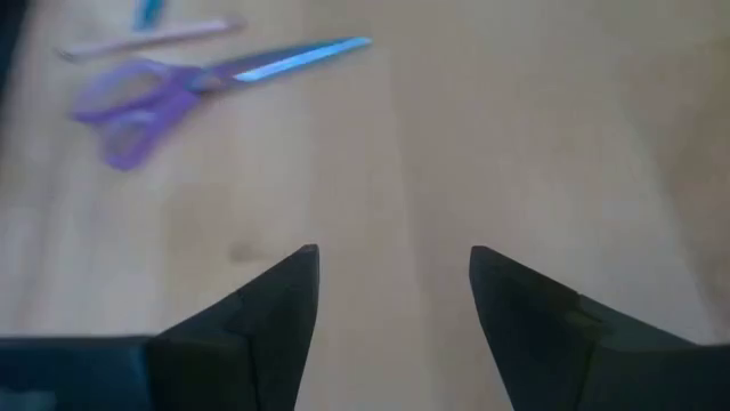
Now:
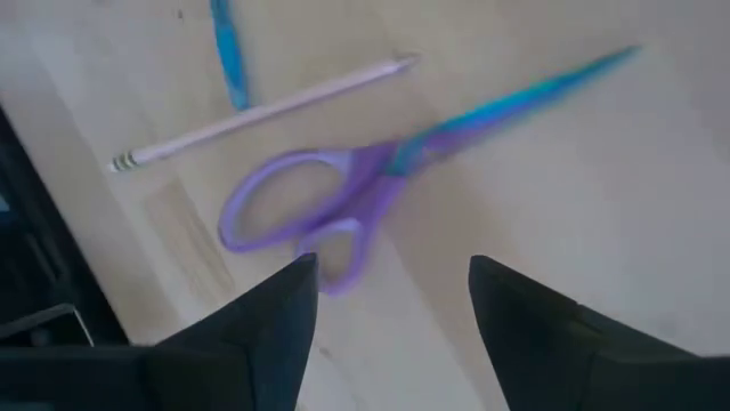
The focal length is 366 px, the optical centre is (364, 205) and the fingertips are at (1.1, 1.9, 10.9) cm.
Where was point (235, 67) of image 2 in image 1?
[151, 8]
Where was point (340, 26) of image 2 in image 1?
out of view
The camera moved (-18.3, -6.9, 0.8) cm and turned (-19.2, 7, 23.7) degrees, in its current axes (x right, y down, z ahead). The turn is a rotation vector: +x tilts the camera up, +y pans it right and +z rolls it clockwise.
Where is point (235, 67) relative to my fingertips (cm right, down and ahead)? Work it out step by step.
Same point in image 1: (151, 8)
Lens distortion: small
With the camera's turn undone = (151, 8) rotated by (19.2, -7, -23.7) degrees = (-97, -56)
Disparity in x = -97 - 235 = -332 px
Pixels from centre = -97 - 364 = -461 px
Depth = (focal length × move right - pixels from centre × move ahead) / disparity = (366 × (-18.3) - (-461) × 0.8) / (-332) = (-6697.8 - (-368.8)) / (-332) = -6329 / (-332) = 19.1 cm
Right of the camera = (x - centre x) × depth / focal length = (235 - 364) × 19.1 / 366 = -6.7 cm
Down from the camera = (y - centre y) × depth / focal length = (67 - 205) × 19.1 / 366 = -7.2 cm
Offset = (right, down, depth) - fingertips = (-6.7, -7.2, 19.1) - (1.1, 1.9, 10.9) = (-7.8, -9.1, 8.2) cm
Between the fingers? no
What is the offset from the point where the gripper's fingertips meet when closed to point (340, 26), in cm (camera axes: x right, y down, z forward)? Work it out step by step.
Same point in image 1: out of view, so can't triangulate
Depth ≈ 17.2 cm
Right of the camera = (x - centre x) × depth / focal length = (340 - 364) × 17.2 / 366 = -1.1 cm
Down from the camera = (y - centre y) × depth / focal length = (26 - 205) × 17.2 / 366 = -8.4 cm
Offset = (right, down, depth) - fingertips = (-1.1, -8.4, 17.2) - (1.1, 1.9, 10.9) = (-2.2, -10.3, 6.3) cm
Between the fingers? no
